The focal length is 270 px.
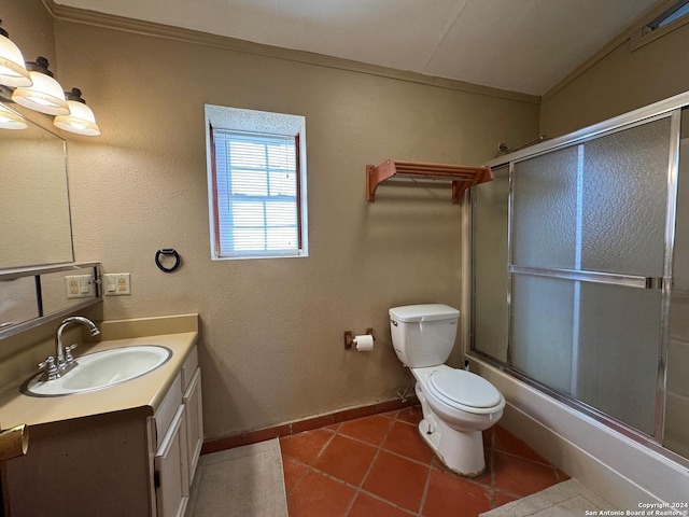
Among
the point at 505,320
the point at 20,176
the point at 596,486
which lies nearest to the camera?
the point at 20,176

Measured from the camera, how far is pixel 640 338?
140cm

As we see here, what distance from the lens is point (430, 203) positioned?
79.0 inches

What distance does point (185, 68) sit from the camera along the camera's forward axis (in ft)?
4.87

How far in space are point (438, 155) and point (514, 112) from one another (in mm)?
826

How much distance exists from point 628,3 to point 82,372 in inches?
134

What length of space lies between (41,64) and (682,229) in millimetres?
2816

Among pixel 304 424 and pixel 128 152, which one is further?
pixel 304 424

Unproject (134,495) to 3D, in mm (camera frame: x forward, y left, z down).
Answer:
(840, 656, 740)

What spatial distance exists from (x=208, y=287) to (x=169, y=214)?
45cm

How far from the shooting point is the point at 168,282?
1.51 m

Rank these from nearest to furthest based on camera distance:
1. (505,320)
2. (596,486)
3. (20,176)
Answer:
(20,176)
(596,486)
(505,320)

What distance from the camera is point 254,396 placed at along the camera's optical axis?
5.57ft

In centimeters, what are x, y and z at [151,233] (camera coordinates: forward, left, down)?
(147, 105, -14)

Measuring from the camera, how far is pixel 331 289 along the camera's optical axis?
181 cm

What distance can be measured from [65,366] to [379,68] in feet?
7.56

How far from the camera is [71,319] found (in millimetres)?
1099

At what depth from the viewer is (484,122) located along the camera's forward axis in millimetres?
2113

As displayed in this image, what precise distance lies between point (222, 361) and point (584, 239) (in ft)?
7.43

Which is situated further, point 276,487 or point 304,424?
point 304,424

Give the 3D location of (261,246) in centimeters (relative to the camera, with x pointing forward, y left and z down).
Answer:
(184, 57, -8)

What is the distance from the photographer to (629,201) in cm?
140

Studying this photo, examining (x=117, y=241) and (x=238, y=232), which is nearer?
(x=117, y=241)
